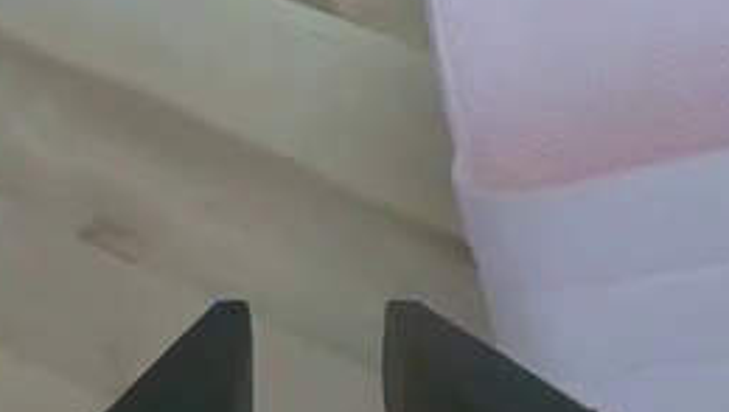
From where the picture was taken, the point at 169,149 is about 266 millimetres away.
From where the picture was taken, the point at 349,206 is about 260 millimetres away.
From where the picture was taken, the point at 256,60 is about 258 millimetres away.
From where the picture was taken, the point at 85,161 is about 271 millimetres away.
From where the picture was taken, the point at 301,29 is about 255 millimetres away.
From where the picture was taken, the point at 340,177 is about 260 millimetres away.
